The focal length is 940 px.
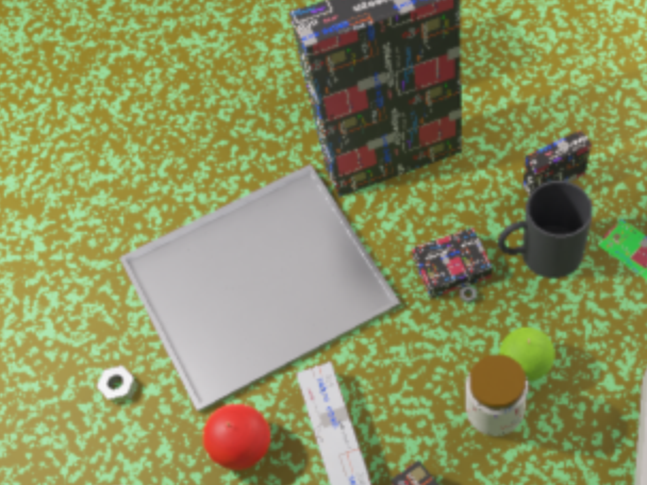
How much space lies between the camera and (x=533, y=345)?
112.2 centimetres

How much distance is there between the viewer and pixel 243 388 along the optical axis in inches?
47.68

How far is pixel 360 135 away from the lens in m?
1.253

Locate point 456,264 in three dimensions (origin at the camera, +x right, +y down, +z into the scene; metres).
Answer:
(0.175, 0.029, 1.237)

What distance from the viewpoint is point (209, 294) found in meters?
1.292

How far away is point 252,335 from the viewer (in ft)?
4.106

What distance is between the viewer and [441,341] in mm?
1212

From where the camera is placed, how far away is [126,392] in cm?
121.5

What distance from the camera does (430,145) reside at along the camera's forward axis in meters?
1.323

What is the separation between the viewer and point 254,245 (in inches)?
52.10
